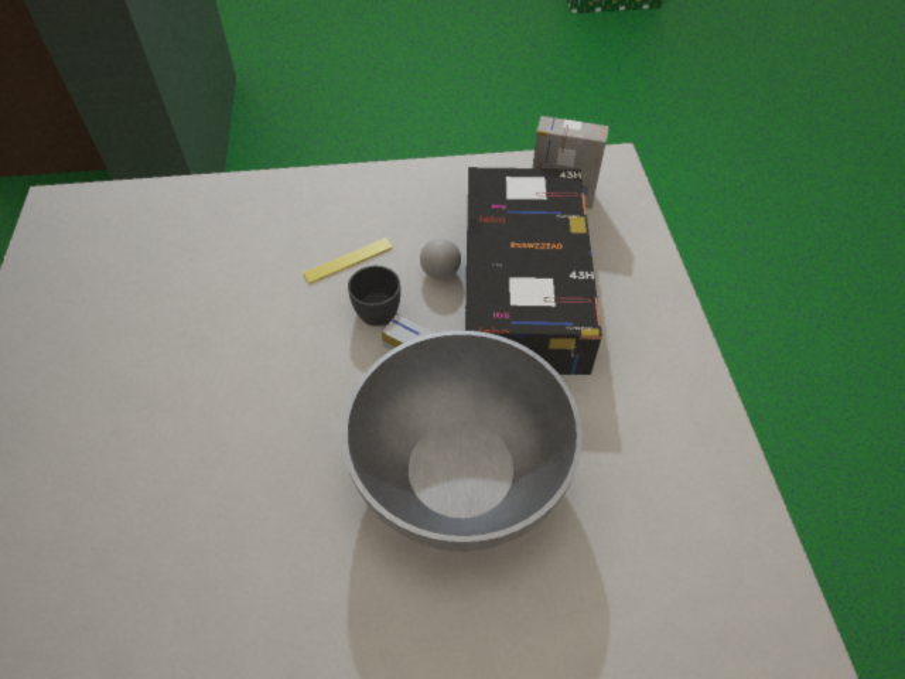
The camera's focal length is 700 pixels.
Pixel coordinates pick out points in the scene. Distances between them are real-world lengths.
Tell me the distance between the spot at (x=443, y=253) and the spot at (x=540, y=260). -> ~9.3 cm
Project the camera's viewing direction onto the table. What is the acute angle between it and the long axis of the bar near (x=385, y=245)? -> ~58°
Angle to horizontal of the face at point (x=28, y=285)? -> ~0°
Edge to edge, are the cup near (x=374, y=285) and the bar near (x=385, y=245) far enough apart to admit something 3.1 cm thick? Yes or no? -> Yes
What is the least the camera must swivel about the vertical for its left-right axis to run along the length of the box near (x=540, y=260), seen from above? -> ~89°
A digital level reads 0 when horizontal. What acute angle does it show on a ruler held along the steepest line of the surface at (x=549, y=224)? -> ~0°
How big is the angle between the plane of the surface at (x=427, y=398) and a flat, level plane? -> ~44°
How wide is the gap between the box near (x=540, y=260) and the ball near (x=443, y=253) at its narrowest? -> ~0.5 cm
